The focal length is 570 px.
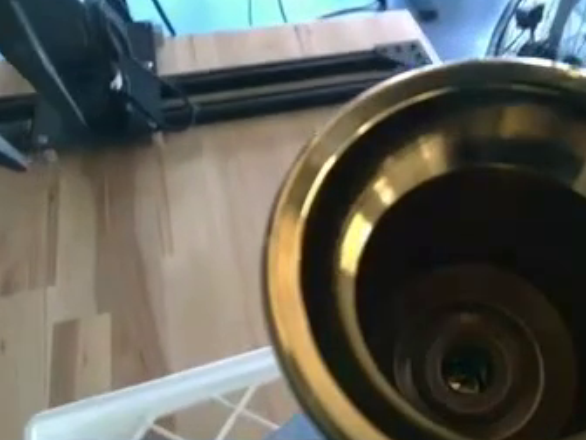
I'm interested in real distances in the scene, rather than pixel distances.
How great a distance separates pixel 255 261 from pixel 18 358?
0.199 m

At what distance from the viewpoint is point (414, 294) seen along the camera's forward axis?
91 mm

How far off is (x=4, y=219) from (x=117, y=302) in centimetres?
15.5

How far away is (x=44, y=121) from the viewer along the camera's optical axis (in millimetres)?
629

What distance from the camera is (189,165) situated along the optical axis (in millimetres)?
613

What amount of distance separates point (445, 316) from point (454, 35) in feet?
7.568

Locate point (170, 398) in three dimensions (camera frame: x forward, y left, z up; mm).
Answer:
(292, 59, -88)

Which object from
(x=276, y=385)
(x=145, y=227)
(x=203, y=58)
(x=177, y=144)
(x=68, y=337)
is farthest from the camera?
(x=203, y=58)

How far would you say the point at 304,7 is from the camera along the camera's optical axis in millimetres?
2382

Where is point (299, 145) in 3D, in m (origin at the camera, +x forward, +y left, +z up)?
(0.625, -0.009, 0.080)

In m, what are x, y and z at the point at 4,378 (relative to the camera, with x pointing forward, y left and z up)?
(0.472, 0.217, -0.121)

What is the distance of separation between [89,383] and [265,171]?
0.257 m

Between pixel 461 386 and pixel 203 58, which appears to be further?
pixel 203 58

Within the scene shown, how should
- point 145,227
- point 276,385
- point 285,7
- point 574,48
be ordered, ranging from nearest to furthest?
point 276,385
point 145,227
point 574,48
point 285,7

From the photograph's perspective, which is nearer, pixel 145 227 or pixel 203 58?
pixel 145 227

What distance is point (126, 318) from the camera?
1.636 ft

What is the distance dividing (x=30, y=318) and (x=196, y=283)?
0.133 metres

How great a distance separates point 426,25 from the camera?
7.357 feet

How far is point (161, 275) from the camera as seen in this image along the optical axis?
525mm

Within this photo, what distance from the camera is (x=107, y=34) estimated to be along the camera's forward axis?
0.561 m

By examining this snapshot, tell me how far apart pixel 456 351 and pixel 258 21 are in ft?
7.794

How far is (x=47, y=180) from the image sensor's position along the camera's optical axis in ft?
2.000

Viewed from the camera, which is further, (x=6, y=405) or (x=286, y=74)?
(x=286, y=74)
